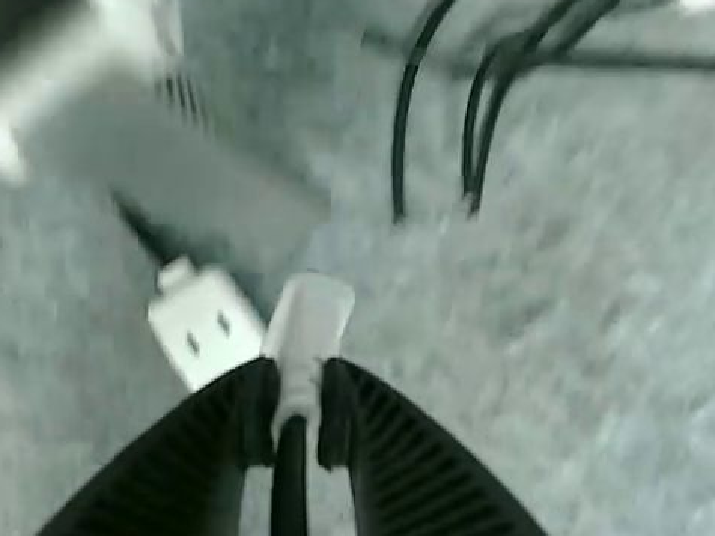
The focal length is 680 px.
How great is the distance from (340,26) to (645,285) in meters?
0.148

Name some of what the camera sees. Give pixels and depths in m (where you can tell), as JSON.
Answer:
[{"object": "white outlet socket", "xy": [200, 327], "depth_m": 0.221}, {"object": "white two-prong plug", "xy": [306, 318]}]

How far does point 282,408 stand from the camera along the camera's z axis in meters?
0.119

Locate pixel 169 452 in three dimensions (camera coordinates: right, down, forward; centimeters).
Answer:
(-2.7, 2.7, 9.8)

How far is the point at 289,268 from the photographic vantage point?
24.2cm

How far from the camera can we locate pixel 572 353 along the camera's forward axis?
0.251m

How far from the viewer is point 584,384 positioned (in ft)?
0.823

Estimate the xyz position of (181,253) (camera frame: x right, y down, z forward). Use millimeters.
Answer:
(-62, -5, 238)

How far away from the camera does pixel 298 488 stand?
10.6 centimetres

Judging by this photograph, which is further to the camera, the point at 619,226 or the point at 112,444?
the point at 619,226

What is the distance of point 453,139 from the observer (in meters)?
0.250

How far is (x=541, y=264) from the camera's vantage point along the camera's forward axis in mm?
251

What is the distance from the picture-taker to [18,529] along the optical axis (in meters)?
0.230

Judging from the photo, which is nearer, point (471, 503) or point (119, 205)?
point (471, 503)

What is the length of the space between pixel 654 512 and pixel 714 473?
2.7cm

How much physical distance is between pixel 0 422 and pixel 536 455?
18.6cm

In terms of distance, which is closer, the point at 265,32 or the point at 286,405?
the point at 286,405

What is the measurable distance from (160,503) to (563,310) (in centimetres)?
19.1
